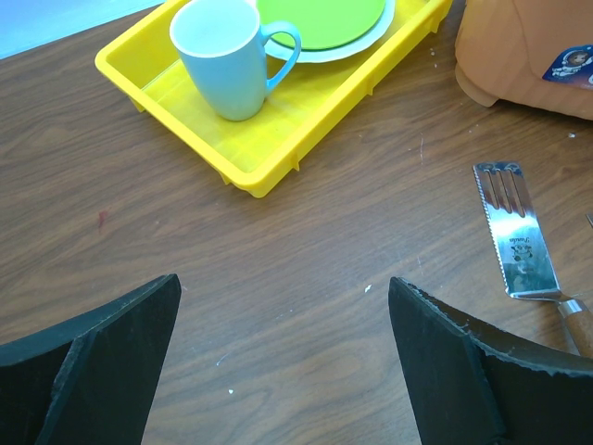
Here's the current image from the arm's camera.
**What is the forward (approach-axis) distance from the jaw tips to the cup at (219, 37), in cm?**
Close to 28.6 cm.

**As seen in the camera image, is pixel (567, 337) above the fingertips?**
No.

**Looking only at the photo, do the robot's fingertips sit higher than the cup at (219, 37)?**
No.

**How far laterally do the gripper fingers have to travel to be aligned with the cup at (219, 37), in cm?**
Estimate: 7.0 cm to the left.

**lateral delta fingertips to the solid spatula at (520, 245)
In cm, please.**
For the solid spatula at (520, 245): 21.5 cm to the right.

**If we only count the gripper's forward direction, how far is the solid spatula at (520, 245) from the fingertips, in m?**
0.129 m forward.

